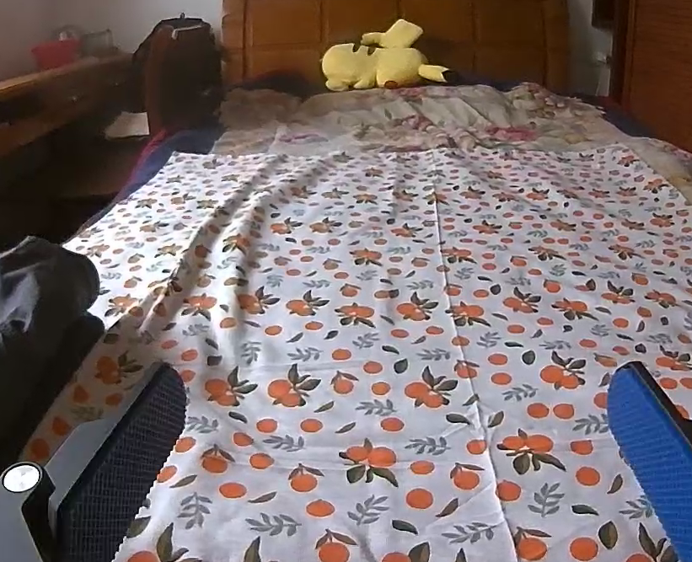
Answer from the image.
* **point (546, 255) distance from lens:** 30 inches.
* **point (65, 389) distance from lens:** 19 inches.
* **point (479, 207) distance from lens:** 38 inches.
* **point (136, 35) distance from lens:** 82 inches.
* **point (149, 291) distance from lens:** 27 inches.
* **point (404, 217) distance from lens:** 36 inches.
